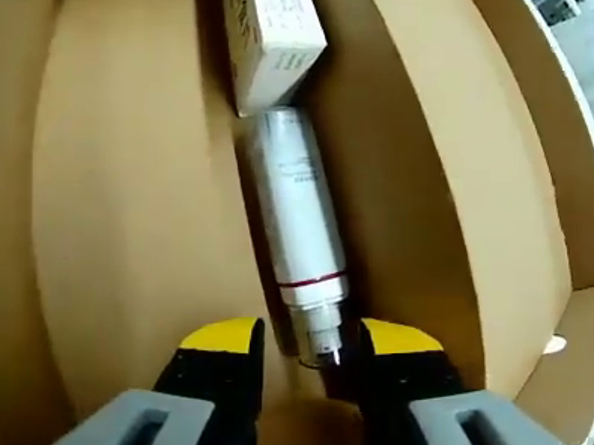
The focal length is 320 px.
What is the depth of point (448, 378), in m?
0.07
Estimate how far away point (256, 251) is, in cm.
15.1
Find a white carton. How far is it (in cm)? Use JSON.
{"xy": [275, 33], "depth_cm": 11.4}
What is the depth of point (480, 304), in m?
0.08
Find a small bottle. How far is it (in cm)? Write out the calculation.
Location: (284, 157)
Edges: (269, 244), (335, 228)
Apparent size = sqrt((335 - 269)^2 + (244 - 228)^2) = 68 px
Physical size ≈ 2.9 cm
Distance = focal length * physical size / apparent size = 320 * 2.9 / 68 = 13.6 cm
